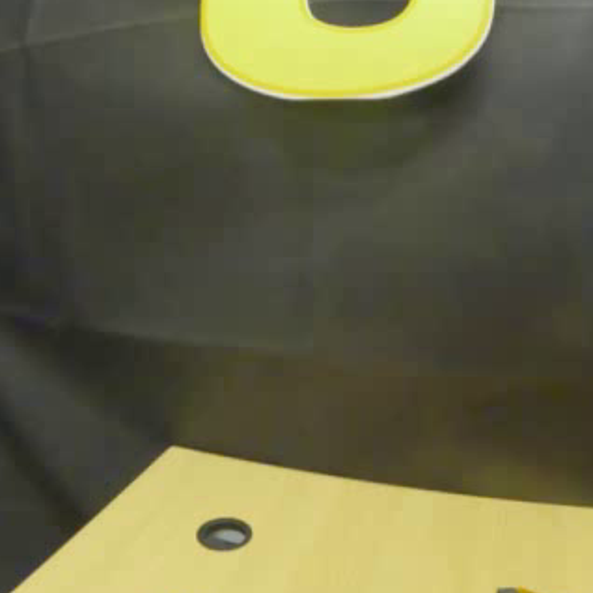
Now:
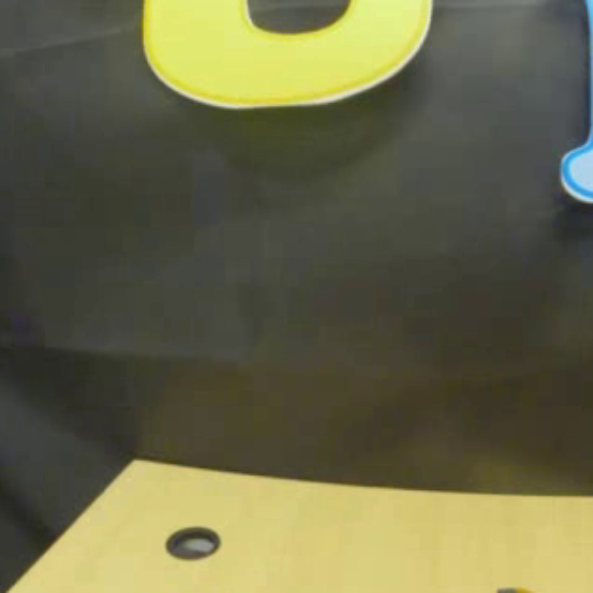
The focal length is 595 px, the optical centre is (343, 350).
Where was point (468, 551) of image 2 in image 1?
[500, 557]
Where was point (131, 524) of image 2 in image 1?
[163, 512]
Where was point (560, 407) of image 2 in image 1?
out of view
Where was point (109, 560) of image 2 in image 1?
[137, 547]
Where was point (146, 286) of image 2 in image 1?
[195, 274]
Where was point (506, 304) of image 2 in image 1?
[557, 311]
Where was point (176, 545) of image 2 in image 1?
[206, 535]
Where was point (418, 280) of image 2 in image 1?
[470, 282]
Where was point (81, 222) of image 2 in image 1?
[132, 208]
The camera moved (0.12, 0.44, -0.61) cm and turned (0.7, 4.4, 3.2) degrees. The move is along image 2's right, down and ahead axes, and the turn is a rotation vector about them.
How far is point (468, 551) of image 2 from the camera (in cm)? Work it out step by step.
Match in image 1: (500, 557)
Lens distortion: too large to triangulate
Depth by eye: about 55.0 cm
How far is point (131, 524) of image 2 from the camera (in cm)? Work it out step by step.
Match in image 1: (163, 512)
Lens distortion: too large to triangulate
Depth by eye: about 56.9 cm
